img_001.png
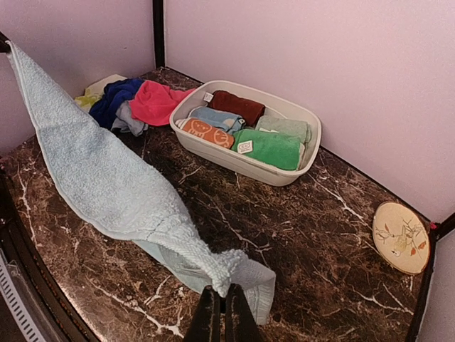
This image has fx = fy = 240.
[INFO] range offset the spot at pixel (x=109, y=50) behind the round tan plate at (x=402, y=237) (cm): 25.5
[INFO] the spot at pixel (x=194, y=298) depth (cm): 38.3
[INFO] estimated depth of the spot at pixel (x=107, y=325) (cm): 33.0
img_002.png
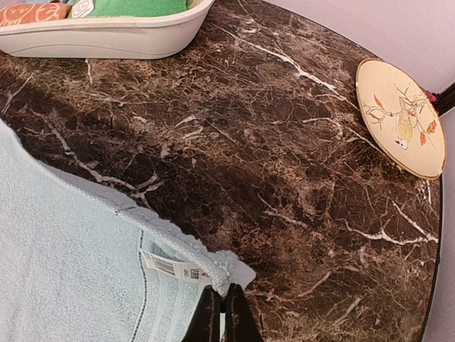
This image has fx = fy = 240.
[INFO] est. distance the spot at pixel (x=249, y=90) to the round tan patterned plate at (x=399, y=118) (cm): 23.4
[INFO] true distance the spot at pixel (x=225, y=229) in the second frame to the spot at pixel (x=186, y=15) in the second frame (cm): 20.5
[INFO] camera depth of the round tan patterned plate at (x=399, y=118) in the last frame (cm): 28.9
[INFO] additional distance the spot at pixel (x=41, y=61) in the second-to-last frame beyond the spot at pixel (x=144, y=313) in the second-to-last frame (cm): 18.7
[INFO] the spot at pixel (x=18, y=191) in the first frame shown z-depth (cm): 47.1
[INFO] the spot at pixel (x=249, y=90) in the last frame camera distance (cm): 27.3
